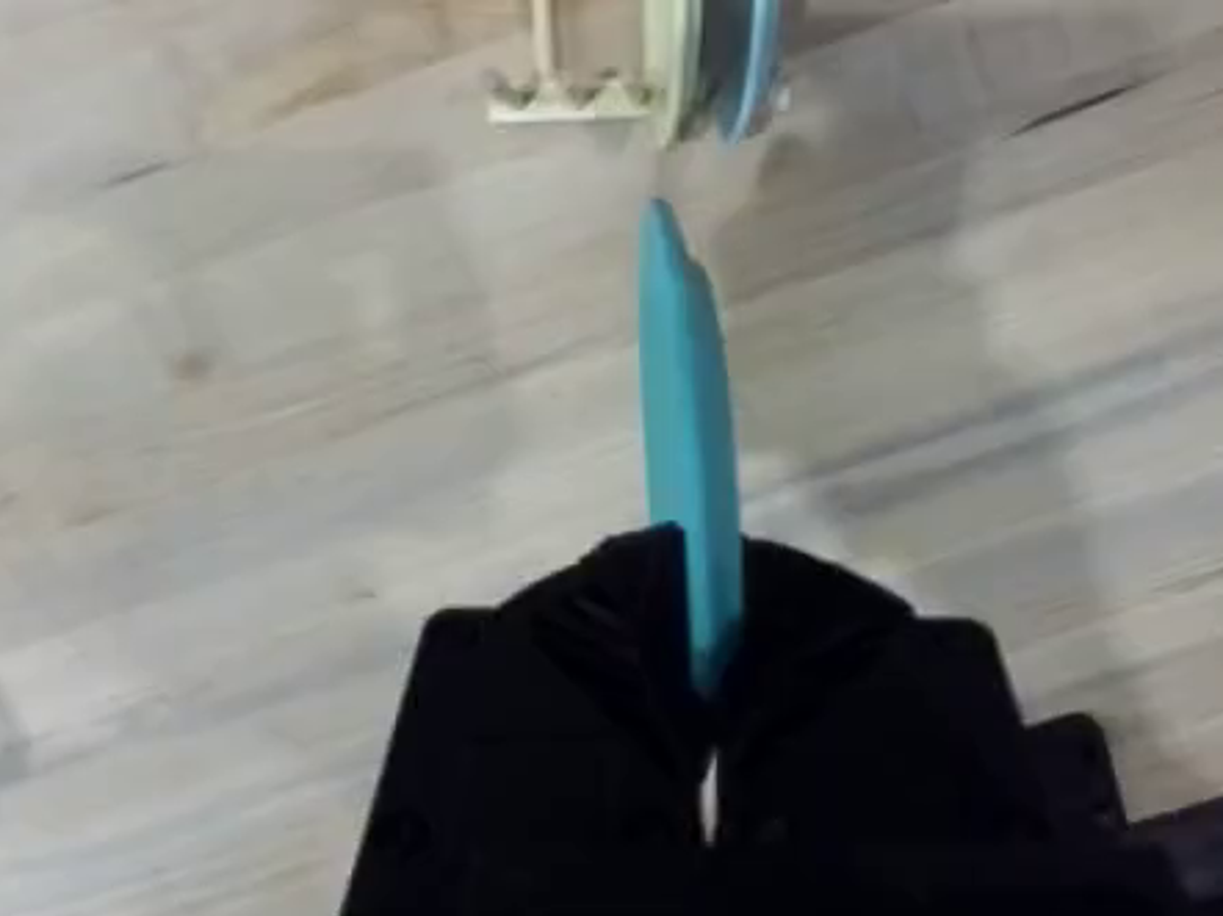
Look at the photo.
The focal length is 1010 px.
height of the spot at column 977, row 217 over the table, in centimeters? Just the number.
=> 0.0
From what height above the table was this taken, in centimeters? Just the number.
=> 45.8
